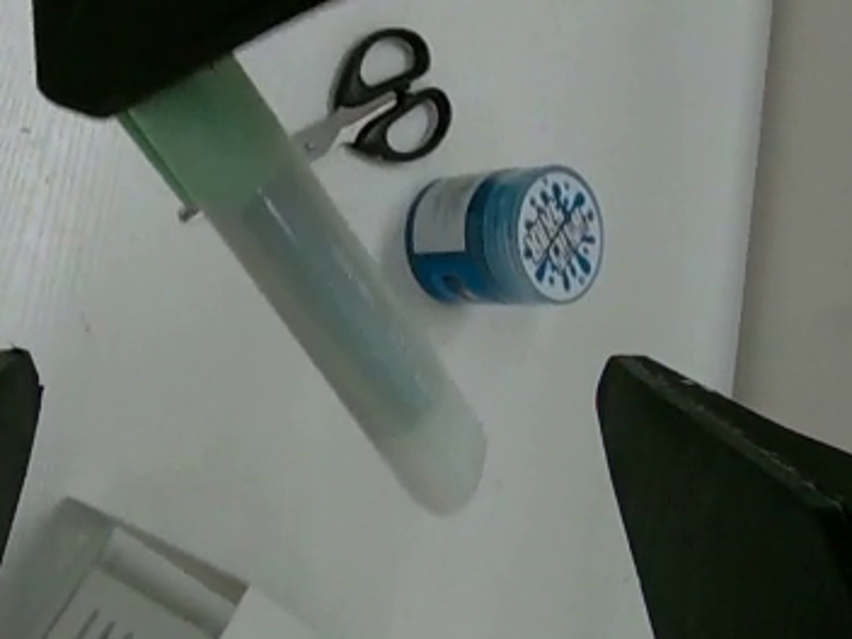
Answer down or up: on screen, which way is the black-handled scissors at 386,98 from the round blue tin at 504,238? up
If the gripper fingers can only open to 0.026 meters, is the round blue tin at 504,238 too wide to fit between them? yep
